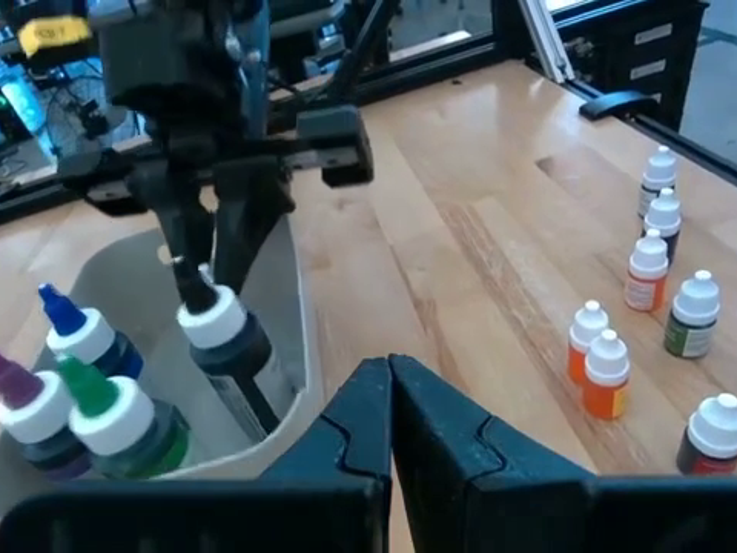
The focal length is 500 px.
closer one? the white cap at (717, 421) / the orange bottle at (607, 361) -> the white cap
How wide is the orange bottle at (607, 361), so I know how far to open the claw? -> 1.8 cm
